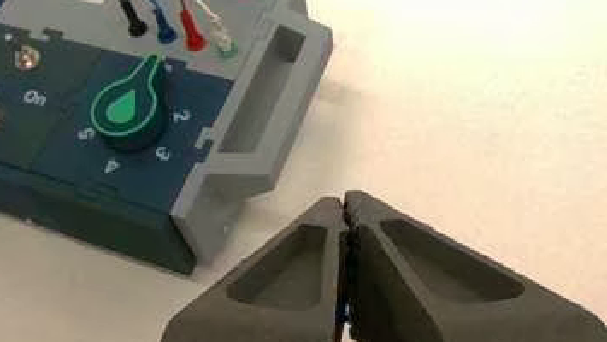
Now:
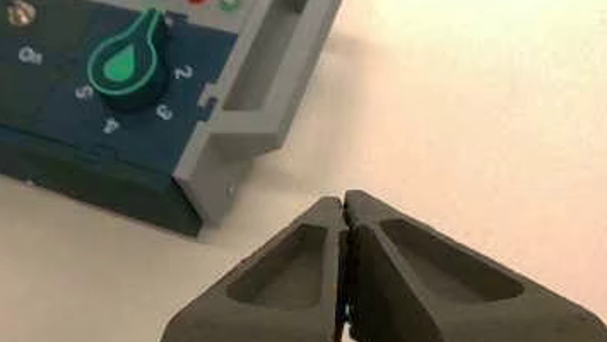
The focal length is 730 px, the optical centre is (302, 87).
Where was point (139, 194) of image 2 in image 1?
[137, 232]
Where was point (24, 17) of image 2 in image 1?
[30, 62]
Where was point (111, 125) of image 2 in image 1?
[112, 165]
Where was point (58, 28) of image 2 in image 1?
[63, 72]
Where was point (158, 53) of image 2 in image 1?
[157, 97]
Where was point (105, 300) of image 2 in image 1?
[99, 337]
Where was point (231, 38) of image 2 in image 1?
[227, 84]
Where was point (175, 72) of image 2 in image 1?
[173, 116]
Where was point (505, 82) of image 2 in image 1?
[489, 130]
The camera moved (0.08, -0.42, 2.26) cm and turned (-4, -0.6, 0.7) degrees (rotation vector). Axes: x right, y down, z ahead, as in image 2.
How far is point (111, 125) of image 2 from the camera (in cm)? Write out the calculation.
In image 1: (112, 165)
Lens distortion: small
With the camera's turn undone = (112, 165) rotated by (4, 0.6, -0.7) degrees = (122, 116)
Shift in x = 122 - 111 = 11 px
Pixels from centre = 122 - 302 = -180 px
Depth = (focal length * move right - pixels from centre * move ahead) / shift = (730 * 0.08 - (-180) * 2.26) / 11 = (58.4 - (-406.8)) / 11 = 465.2 / 11 = 42.3 cm
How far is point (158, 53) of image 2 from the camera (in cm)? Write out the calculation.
In image 1: (157, 97)
Lens distortion: small
With the camera's turn undone = (157, 97) rotated by (4, 0.6, -0.7) degrees = (165, 48)
Shift in x = 165 - 158 = 7 px, too small to triangulate
Depth: about 43.0 cm
